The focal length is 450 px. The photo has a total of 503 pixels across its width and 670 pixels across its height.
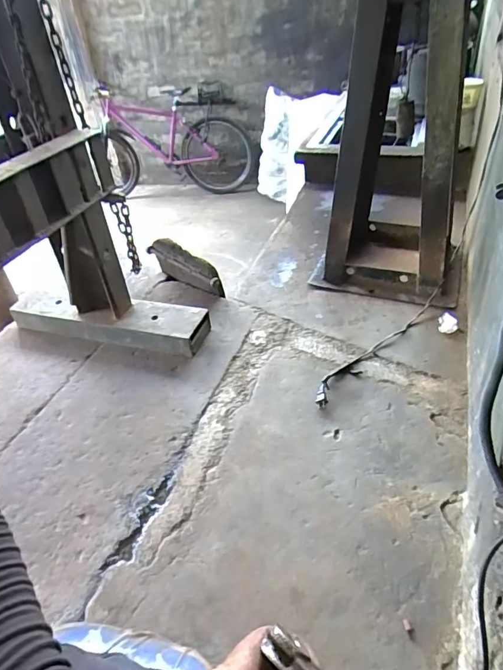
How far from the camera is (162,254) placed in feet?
4.615

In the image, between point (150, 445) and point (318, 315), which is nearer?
point (150, 445)

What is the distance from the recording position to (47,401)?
43.23 inches

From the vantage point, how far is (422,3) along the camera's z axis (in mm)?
981

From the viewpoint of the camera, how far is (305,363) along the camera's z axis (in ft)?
3.578

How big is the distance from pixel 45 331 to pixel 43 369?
0.571 feet

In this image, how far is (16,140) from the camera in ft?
3.152

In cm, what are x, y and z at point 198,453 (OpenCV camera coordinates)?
(-11.0, 24.6, 93.8)

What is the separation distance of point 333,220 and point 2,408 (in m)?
0.979

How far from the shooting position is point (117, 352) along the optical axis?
120.7cm

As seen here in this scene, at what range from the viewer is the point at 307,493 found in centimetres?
82.8

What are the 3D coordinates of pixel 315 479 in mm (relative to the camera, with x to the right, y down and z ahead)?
(122, 272, 847)

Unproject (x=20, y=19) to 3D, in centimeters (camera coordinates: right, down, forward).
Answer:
(-44.0, -60.2, 85.4)

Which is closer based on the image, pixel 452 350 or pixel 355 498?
pixel 355 498

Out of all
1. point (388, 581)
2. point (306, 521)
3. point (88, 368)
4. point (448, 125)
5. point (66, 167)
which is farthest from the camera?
point (88, 368)

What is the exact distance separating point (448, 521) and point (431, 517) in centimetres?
2.8

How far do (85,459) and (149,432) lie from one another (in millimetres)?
138

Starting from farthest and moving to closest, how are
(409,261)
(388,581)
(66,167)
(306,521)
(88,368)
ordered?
(409,261) > (88,368) > (66,167) > (306,521) > (388,581)

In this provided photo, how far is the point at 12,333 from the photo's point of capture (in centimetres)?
136.8

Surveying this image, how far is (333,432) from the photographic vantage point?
3.039 feet

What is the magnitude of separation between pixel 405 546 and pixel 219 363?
591 millimetres

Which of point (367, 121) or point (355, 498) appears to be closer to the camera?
point (355, 498)

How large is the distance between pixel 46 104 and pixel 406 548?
1.083 metres
